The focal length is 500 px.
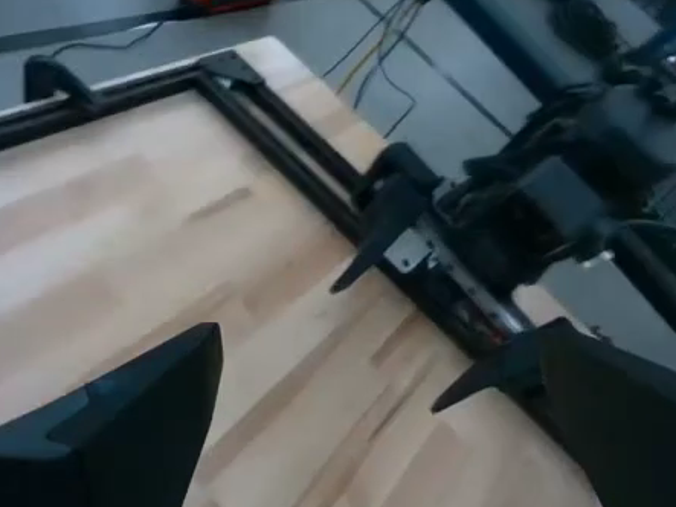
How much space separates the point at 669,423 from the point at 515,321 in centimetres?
25.9

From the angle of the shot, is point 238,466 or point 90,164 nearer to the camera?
point 238,466

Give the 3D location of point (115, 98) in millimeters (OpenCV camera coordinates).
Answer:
(-226, -157, 501)

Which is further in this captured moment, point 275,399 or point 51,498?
point 275,399

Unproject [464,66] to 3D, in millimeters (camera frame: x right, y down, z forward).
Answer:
(715, -1055, 2793)

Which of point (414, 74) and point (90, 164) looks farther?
point (414, 74)

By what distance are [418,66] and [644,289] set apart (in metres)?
2.187

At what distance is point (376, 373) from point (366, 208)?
0.195 meters

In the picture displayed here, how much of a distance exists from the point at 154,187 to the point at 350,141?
0.263 m

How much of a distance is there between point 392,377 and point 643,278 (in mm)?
452

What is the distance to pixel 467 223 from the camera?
0.307m

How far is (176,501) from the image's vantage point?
0.272 feet

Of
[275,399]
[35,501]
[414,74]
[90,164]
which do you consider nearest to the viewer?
[35,501]

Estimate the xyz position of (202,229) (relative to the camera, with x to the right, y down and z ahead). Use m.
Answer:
(-0.132, -0.023, 0.482)

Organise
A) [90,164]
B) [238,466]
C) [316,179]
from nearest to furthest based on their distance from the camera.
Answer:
1. [238,466]
2. [90,164]
3. [316,179]

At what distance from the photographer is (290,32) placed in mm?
2321

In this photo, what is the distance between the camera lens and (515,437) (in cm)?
49.3

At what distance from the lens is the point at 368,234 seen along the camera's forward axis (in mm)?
330

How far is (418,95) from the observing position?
97.23 inches

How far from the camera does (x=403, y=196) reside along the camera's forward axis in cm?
30.1

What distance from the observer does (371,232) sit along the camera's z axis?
0.321 m

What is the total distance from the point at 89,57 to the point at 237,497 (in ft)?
5.924

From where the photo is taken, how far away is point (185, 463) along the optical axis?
8.6cm
